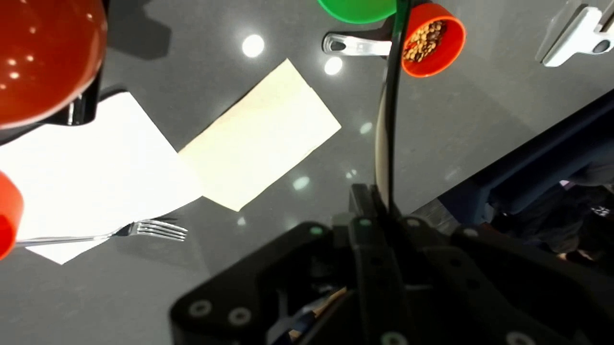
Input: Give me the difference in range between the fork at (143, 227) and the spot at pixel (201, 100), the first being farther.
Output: Around 79 millimetres
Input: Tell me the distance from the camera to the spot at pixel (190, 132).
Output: Around 316 millimetres
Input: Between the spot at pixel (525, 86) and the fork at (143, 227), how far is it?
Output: Around 605 millimetres
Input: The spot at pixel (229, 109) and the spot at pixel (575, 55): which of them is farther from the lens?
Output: The spot at pixel (575, 55)
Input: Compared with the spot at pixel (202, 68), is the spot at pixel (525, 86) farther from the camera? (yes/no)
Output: Yes
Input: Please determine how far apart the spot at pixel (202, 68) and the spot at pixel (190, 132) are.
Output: Around 65 millimetres
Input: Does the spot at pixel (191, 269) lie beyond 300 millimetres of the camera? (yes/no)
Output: Yes
